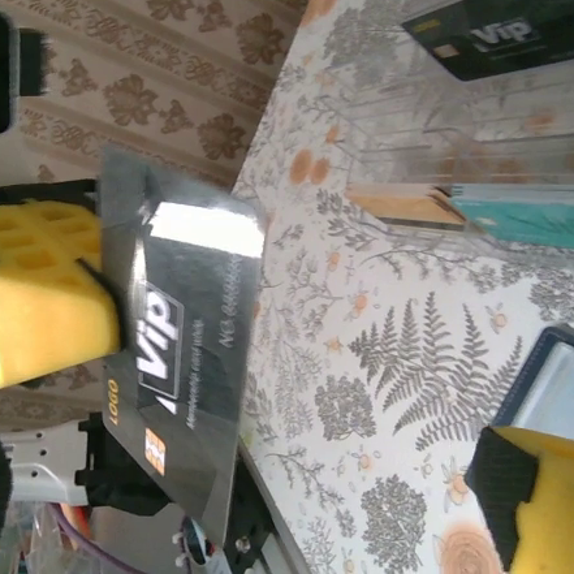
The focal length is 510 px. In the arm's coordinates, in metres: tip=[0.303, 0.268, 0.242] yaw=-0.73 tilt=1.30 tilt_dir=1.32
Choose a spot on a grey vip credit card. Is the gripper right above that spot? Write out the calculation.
Grey vip credit card: pixel (529, 21)
Where the gripper would land: right of the picture
Error right in the picture: about 0.043 m (as if seen from straight overhead; perspective puts the point's pixel left of the landing spot)
Error up in the picture: about 0.182 m
Picture right, in the arm's axes = (cos(yaw), sin(yaw)) = (cos(-0.73), sin(-0.73)) = (0.745, -0.667)
Picture up, in the arm's axes = (-sin(yaw), cos(yaw)) = (0.667, 0.745)
Move = error right * picture right + error up * picture up = 0.043 * (0.745, -0.667) + 0.182 * (0.667, 0.745) = (0.153, 0.107) m
Goal = tip + move = (0.303, 0.268) + (0.153, 0.107) = (0.456, 0.375) m
Distance to move = sqrt(0.153^2 + 0.107^2) = 0.187 m
Lined up (within 0.02 m)? 0.187 >= 0.02, so no
